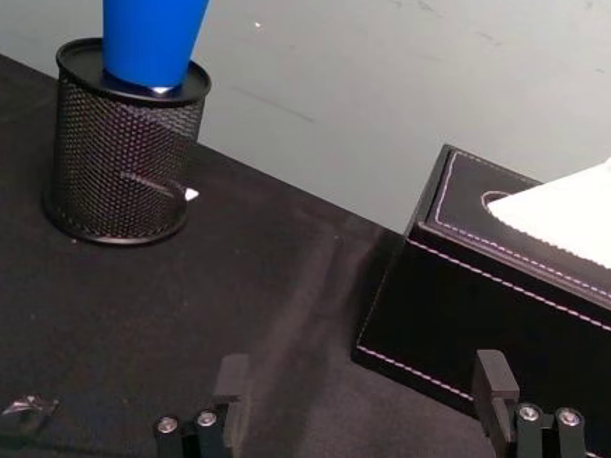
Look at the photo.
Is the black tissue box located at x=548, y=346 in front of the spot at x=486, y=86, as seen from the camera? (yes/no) Yes.
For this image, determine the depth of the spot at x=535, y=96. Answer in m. Somewhere near 0.606m.
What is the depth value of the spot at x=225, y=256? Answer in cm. I'd say 35.8cm.
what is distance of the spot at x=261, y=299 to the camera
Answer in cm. It's 33.4cm away.
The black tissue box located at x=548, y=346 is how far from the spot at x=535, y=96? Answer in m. ~0.419m
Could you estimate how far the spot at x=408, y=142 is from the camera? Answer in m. Depth: 0.683m.
